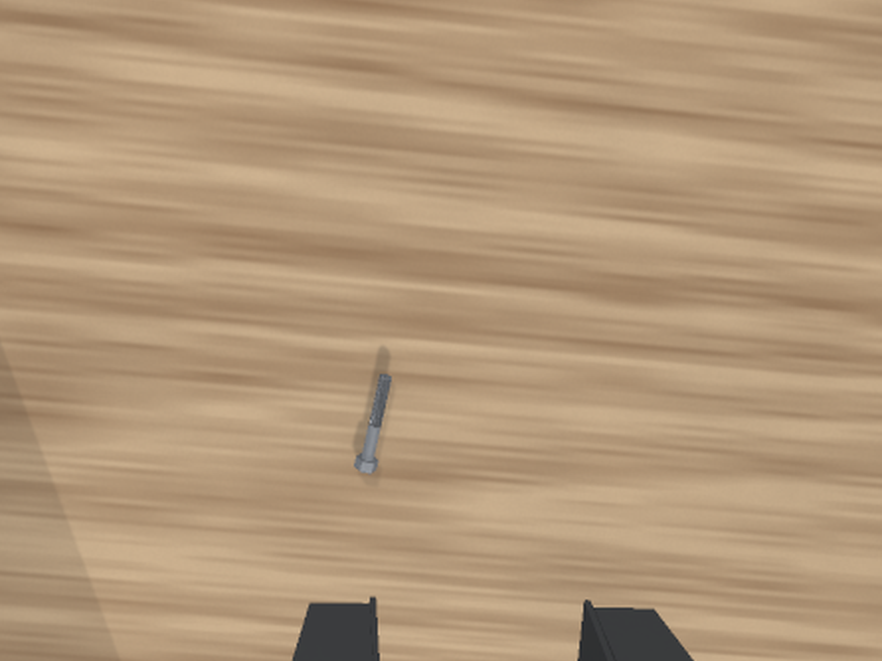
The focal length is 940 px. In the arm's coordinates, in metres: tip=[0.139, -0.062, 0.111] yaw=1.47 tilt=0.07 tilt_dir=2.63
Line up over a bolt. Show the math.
Bolt: at (374, 426)
Where the gripper would land: (397, 356)
Error right in the image ≈ -0.004 m
Error up in the image ≈ -0.016 m
Image right, in the arm's axes = (cos(yaw), sin(yaw)) = (cos(1.47), sin(1.47)) = (0.101, 0.995)
Image up, in the arm's axes = (-sin(yaw), cos(yaw)) = (-0.995, 0.101)
Move = error right × image right + error up × image up = -0.004 × (0.101, 0.995) + (-0.016) × (-0.995, 0.101) = (0.016, -0.006) m
New position = tip + move = (0.139, -0.062) + (0.016, -0.006) = (0.155, -0.068) m
Length of the move = √(0.016² + (-0.006)²) = 0.017 m
Lined up already (within 0.02 m)? 0.017 < 0.02, so yes
